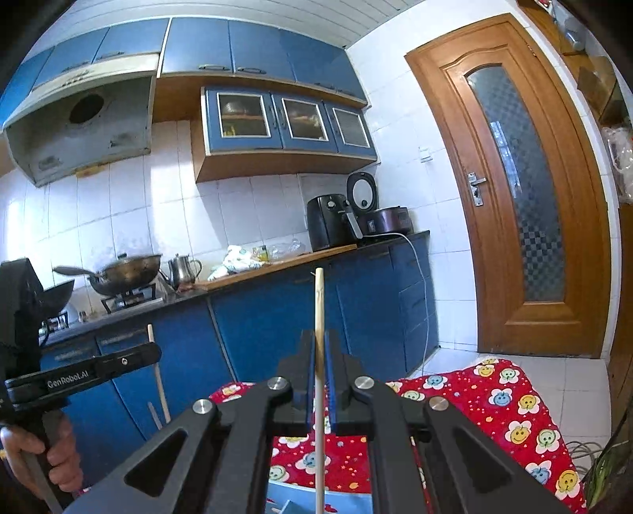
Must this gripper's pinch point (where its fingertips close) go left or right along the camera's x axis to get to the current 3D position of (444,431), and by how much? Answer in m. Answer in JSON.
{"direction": "right", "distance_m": 0.033}

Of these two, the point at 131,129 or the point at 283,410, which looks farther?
the point at 131,129

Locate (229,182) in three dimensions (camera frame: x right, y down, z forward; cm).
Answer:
(-47.8, -50.0, 119.6)

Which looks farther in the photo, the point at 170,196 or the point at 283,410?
the point at 170,196

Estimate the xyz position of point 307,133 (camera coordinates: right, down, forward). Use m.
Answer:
(-0.054, -0.744, 1.129)

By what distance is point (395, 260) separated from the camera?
1168 millimetres

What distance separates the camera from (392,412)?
0.060 meters

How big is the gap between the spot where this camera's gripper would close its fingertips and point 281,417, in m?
0.067

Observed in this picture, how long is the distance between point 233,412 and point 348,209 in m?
1.211

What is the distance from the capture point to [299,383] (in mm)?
75

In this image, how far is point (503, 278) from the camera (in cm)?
101.3

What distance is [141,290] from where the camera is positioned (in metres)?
0.748

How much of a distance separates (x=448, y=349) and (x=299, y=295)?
3.836 feet

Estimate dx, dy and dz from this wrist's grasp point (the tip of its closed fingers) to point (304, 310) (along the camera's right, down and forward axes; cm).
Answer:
(-4.5, 9.1, 71.6)

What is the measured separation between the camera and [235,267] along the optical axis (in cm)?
74.6

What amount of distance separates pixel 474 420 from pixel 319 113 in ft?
4.907

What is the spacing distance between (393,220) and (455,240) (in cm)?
38.6

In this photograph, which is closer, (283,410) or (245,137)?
(283,410)

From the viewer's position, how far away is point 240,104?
91.4 cm

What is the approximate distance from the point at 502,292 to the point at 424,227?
614 millimetres

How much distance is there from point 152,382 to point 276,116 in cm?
124.4

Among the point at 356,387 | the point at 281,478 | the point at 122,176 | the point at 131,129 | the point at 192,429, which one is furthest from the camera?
the point at 122,176

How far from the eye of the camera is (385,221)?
1.301 meters

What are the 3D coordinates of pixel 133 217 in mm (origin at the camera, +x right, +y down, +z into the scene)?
(-883, -274, 900)

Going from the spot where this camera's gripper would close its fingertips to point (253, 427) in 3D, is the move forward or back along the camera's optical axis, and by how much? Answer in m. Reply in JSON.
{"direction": "back", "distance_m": 0.075}

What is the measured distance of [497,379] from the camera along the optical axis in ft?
0.870

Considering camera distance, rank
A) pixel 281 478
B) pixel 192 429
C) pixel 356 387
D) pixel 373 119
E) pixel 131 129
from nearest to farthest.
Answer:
pixel 192 429, pixel 356 387, pixel 281 478, pixel 131 129, pixel 373 119
